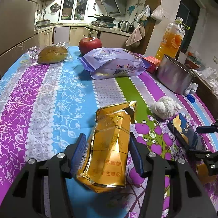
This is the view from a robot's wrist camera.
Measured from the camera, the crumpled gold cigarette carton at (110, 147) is 8.7cm away.
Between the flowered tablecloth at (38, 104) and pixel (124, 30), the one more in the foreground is the flowered tablecloth at (38, 104).
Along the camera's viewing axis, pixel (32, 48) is 24.1cm out.
